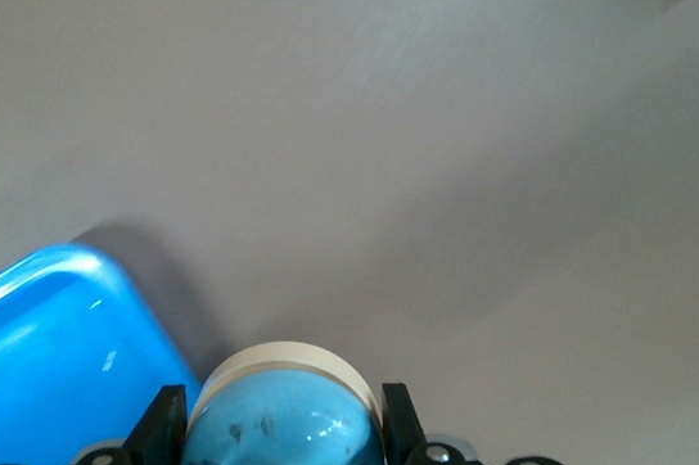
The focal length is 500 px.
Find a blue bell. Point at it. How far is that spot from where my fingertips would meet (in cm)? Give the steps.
Where the fingertips would meet: pixel (282, 405), depth ≈ 16.4 cm
Blue bell: pixel (280, 439), depth ≈ 12.3 cm
Forward = object depth − fingertip depth = 12.3 − 16.4 = -4.1 cm
Right of the fingertips ≈ 0.2 cm
Down from the fingertips ≈ -0.6 cm
Straight-line distance = √(forward² + right² + down²) = √((-4.1)² + 0.2² + (-0.6)²) = 4.1 cm
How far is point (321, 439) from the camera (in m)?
0.125
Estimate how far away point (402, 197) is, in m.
0.277
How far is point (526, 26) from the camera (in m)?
0.264
